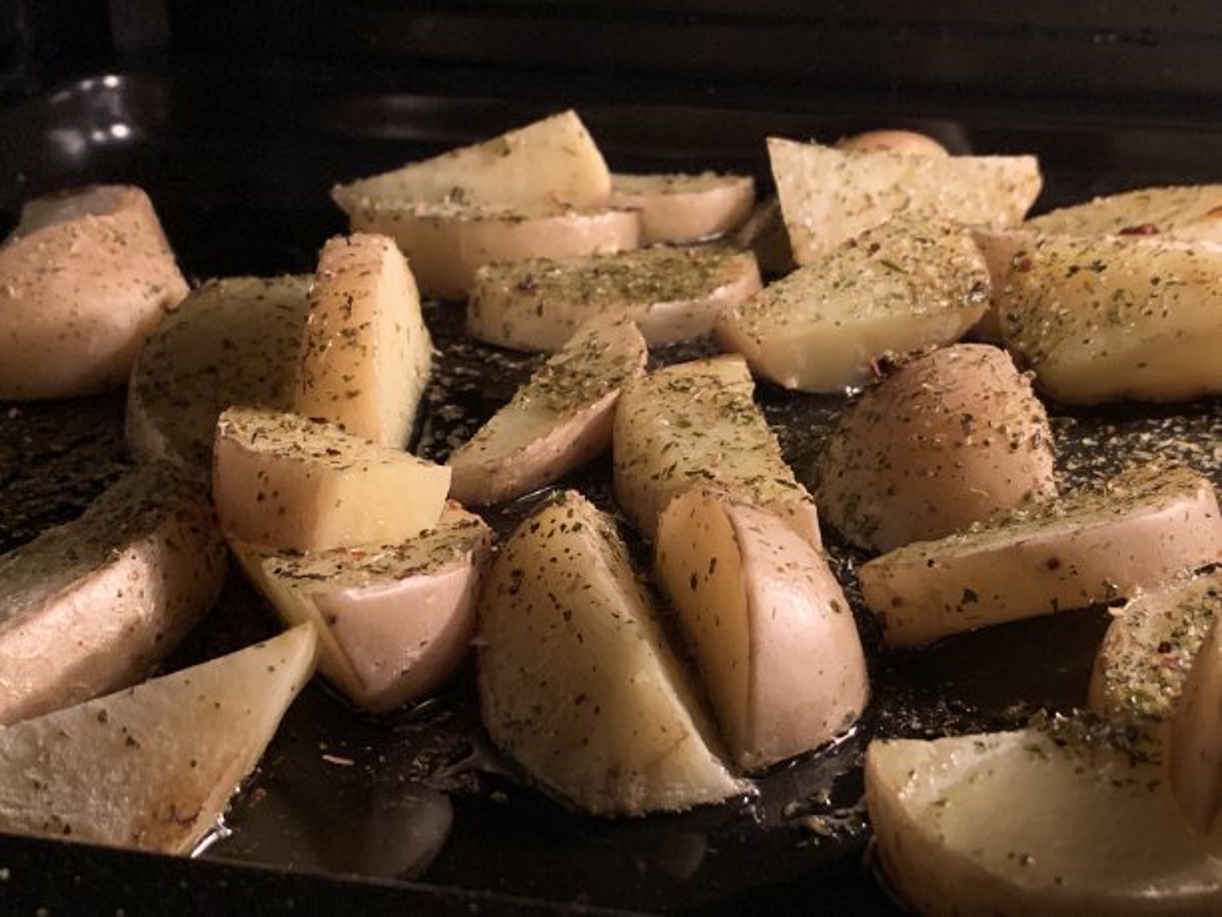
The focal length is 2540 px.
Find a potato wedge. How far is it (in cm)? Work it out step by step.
Pixel: (588, 672)
Endpoints: (520, 528), (655, 808)
Apparent size = √((655 − 520)² + (808 − 528)²) = 311 px
Real size ≈ 5.2 cm
Distance = focal length × real size ÷ apparent size = 2540 × 5.2 ÷ 311 = 42.5 cm
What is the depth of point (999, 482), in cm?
48.2
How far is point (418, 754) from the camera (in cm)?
44.0
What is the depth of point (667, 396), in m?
0.517
